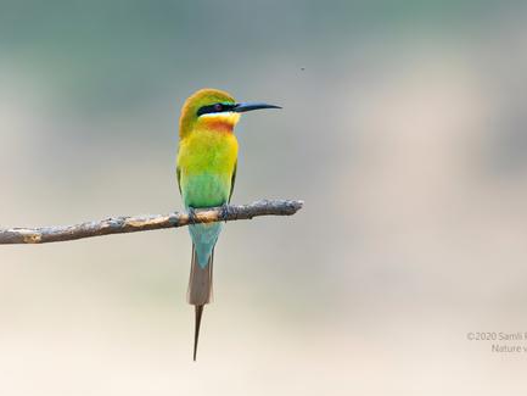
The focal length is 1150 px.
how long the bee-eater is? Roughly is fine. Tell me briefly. Best guess, 26 cm.
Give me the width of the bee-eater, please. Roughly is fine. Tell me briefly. roughly 6 cm
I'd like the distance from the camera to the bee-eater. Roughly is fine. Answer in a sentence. It's roughly 112 cm from the lens.
